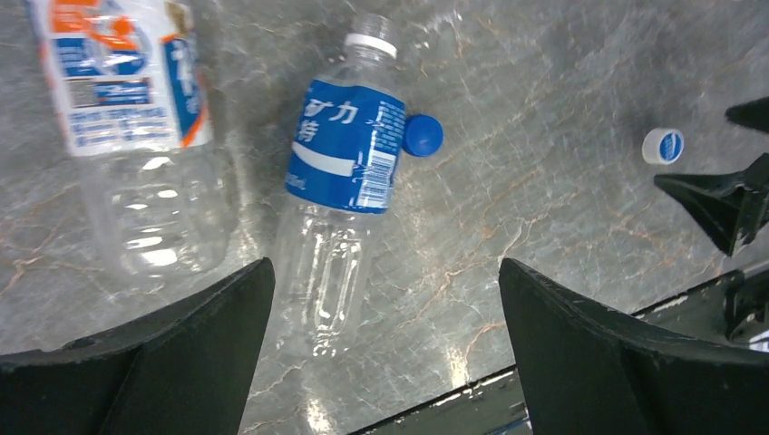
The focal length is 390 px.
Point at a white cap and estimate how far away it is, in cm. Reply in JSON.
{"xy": [663, 142], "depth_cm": 32.9}
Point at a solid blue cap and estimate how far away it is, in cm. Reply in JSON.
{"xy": [423, 135], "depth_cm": 27.4}
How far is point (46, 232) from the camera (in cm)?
23.9
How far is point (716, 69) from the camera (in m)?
0.35
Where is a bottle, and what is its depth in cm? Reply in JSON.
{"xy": [119, 53], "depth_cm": 17.4}
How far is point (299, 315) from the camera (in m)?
0.23
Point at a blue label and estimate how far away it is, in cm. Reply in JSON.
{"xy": [348, 138], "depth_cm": 21.2}
